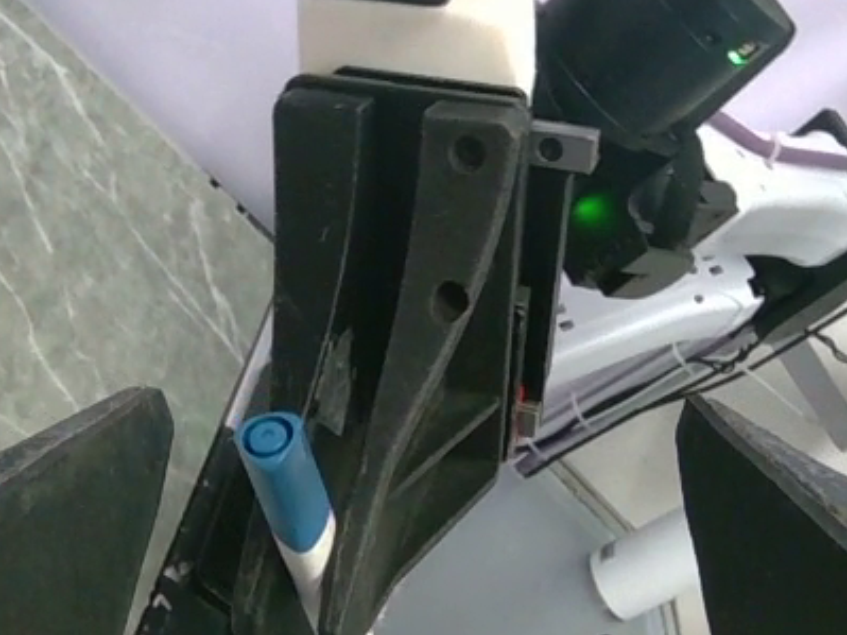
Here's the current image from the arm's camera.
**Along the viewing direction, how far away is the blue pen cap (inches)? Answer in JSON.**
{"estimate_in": 6.4}

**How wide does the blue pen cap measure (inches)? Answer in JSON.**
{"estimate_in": 0.5}

